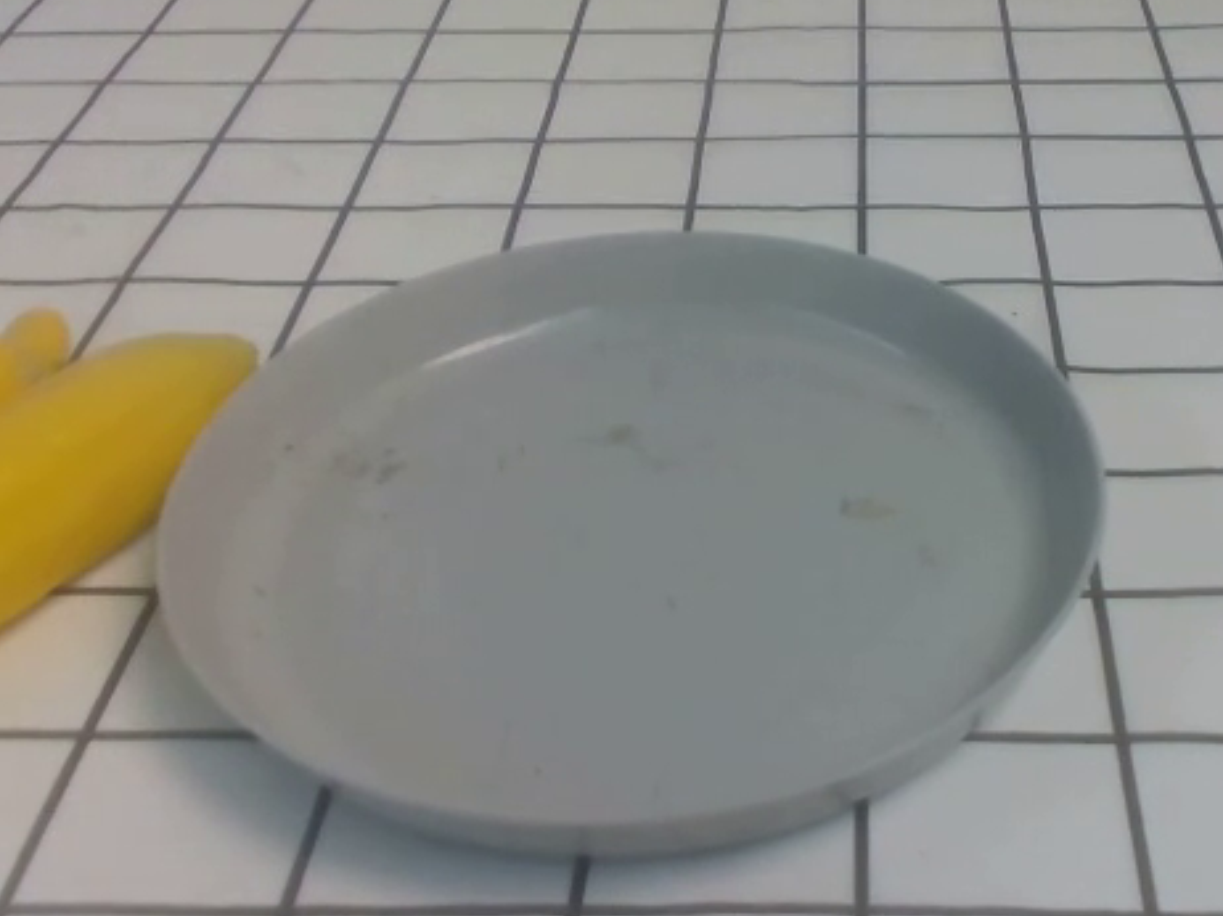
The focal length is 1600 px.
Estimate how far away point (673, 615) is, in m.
0.337
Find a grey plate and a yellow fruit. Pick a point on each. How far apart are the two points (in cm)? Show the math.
Grey plate: pixel (639, 541), depth ≈ 35.5 cm
Yellow fruit: pixel (91, 443), depth ≈ 34.8 cm
Difference in the image plane ≈ 11.8 cm
Depth difference = 35.5 − 34.8 = 0.7 cm
Total distance = √(difference in the image plane² + depth difference²) = √(11.8² + 0.7²) = 11.8 cm
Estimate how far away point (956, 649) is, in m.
0.329
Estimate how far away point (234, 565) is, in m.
0.341
